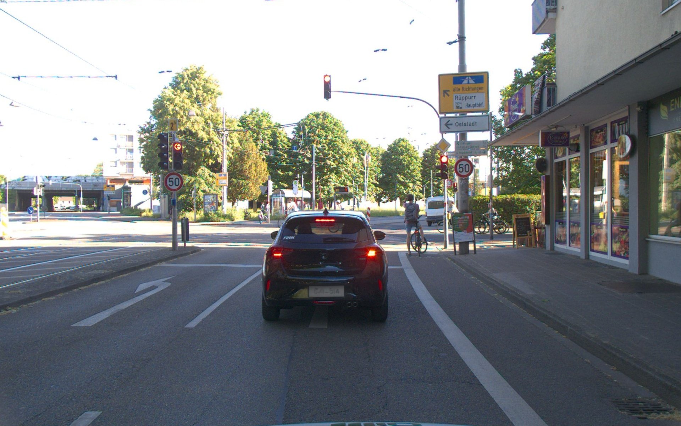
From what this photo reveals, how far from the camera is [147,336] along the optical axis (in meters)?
6.67

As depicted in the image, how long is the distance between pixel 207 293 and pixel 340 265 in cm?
360

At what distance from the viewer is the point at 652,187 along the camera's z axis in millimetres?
10873

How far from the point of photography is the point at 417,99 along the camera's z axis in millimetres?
20996

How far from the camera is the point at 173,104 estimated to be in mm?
57257

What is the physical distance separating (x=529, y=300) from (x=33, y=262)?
43.4 feet

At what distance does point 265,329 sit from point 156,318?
1611mm

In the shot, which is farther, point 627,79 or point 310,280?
point 627,79

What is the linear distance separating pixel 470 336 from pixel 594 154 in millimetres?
8844

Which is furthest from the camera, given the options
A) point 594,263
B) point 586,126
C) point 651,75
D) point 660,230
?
point 586,126

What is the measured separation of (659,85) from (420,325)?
19.3 ft

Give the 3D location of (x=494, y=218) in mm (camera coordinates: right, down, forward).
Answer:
(8093, 470, 31217)

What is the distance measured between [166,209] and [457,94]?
53590 millimetres

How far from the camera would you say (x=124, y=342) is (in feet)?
21.1

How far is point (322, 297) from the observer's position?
7.19m

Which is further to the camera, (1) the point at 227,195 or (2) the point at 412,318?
(1) the point at 227,195

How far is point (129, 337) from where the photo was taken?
659cm

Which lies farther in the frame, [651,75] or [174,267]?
[174,267]

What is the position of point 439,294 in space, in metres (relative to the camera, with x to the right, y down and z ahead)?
(1.62, 1.41, 9.97)

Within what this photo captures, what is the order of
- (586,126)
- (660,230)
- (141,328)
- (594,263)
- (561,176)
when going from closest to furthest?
1. (141,328)
2. (660,230)
3. (594,263)
4. (586,126)
5. (561,176)

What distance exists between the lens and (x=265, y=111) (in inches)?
3059

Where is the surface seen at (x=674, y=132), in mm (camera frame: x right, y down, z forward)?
(6279, -1408, 10938)

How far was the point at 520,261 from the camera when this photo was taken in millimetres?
14021
